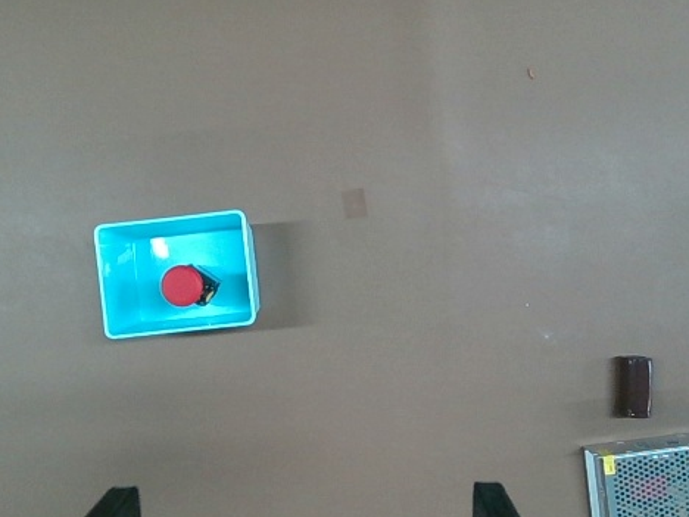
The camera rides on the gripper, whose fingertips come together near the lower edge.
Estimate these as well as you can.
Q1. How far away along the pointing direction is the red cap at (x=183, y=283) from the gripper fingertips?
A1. Still 14.4in.

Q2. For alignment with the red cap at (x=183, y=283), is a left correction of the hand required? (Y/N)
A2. Y

